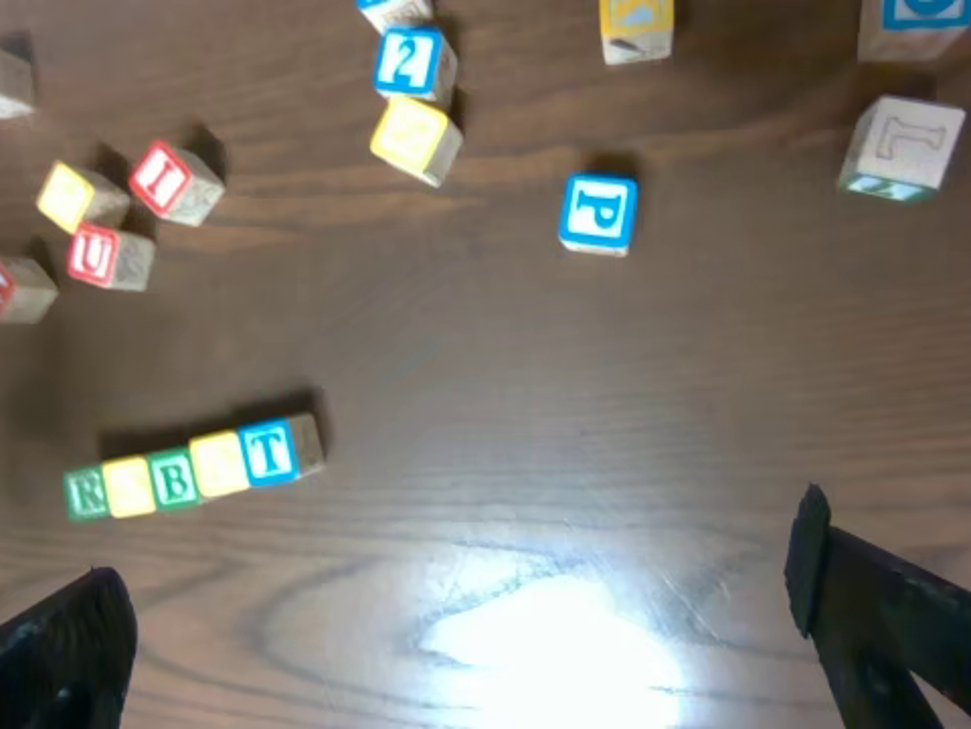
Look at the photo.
Prompt: Would a block dropped immediately to the image-left of the blue-framed cube at (601, 199) crowd the space between the blue-framed cube at (601, 199) and the yellow cube at (417, 140)?
Response: yes

Prompt: Would a robot that believes the yellow cube at (417, 140) is further right than the yellow block at (124, 472) in this view be mistaken?
Response: no

Prompt: Quick one: tapping the yellow block at (124, 472) to move it farther from the blue-framed cube at (601, 199). left or right side, as seen in the image?
Response: right

